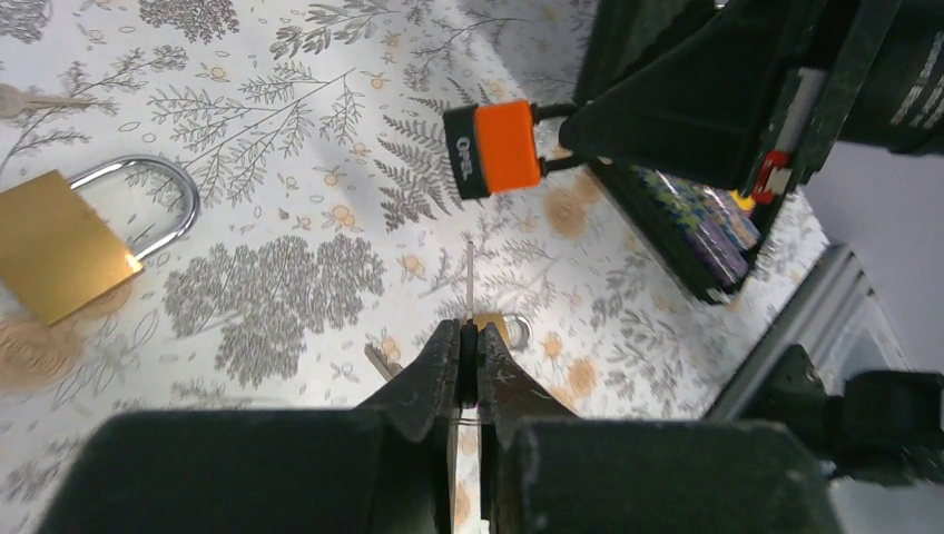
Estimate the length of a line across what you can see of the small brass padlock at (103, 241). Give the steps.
Actual size: about 6.1 cm
Edges: (66, 179), (126, 280)
Apparent size = sqrt((126 - 66)^2 + (280 - 179)^2) = 117 px
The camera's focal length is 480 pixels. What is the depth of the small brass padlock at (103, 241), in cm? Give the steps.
Depth = focal length * actual size / apparent size = 480 * 6.1 / 117 = 25.0 cm
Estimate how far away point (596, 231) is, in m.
0.43
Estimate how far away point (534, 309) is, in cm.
38.7
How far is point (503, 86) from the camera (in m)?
0.42
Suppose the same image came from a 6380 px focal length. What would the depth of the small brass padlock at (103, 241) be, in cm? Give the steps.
Depth = focal length * actual size / apparent size = 6380 * 6.1 / 117 = 332.6 cm
